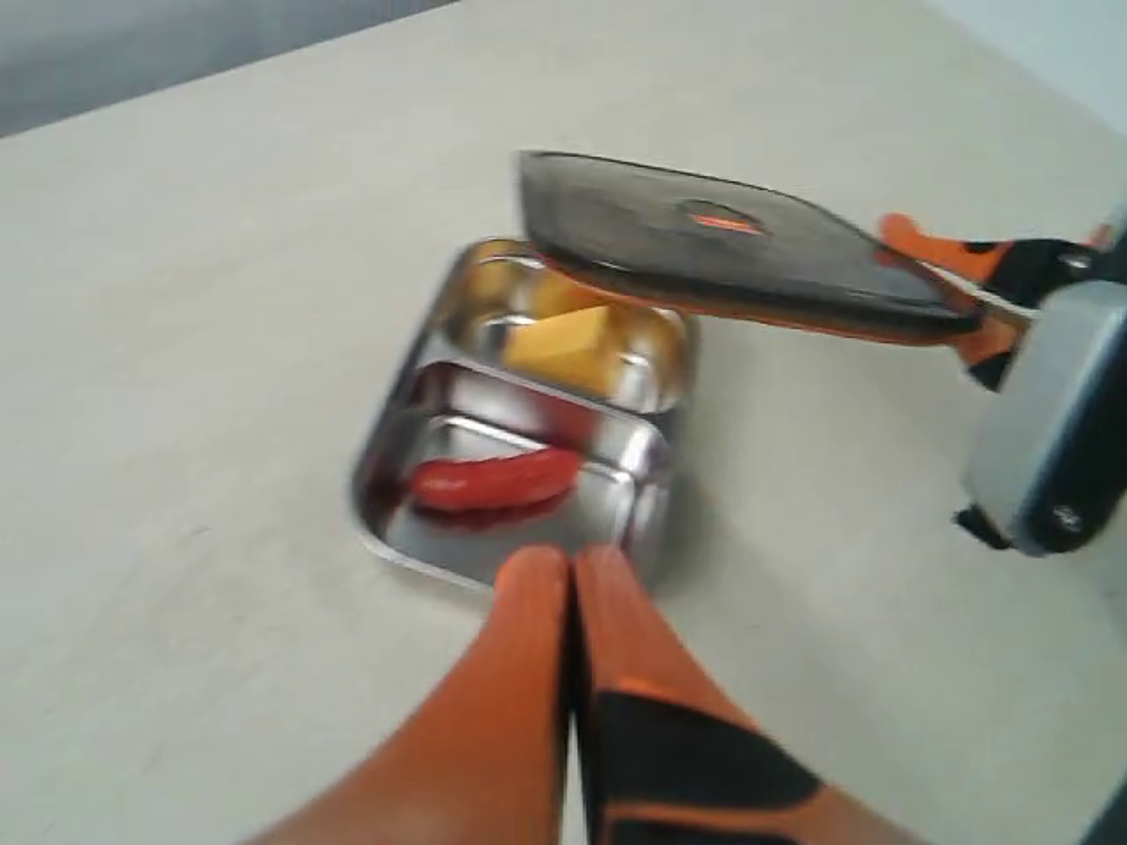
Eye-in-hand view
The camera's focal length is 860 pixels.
What's the sausage located at (537, 476)'s width? Answer in a sentence.
The breadth of the sausage located at (537, 476) is about 2.7 cm.
How much does the sausage located at (537, 476) measure along its longest side? Answer in a sentence.
The overall length of the sausage located at (537, 476) works out to 9.2 cm.
Range to the yellow cheese located at (569, 351)? Answer in a sentence.
Relative to the camera, the yellow cheese located at (569, 351) sits at a depth of 50.4 cm.
What's the z-distance of the sausage located at (537, 476) from the camera? Answer in a sentence.
The sausage located at (537, 476) appears at a camera distance of 46.9 cm.
